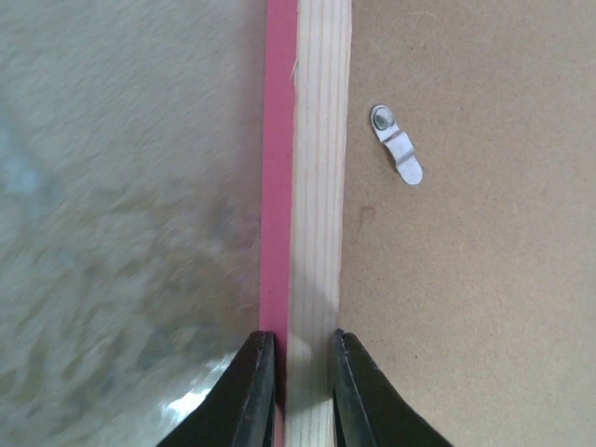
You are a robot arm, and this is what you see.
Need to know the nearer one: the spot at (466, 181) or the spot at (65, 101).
spot at (65, 101)
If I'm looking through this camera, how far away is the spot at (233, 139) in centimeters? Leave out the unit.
9.4
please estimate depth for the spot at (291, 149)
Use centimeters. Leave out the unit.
8.8
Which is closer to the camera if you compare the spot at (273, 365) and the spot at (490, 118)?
spot at (273, 365)
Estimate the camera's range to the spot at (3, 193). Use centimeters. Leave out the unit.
7.3
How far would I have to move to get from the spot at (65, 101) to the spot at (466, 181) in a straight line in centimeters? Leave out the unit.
12.2
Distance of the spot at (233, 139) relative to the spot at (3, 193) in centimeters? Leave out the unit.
5.0
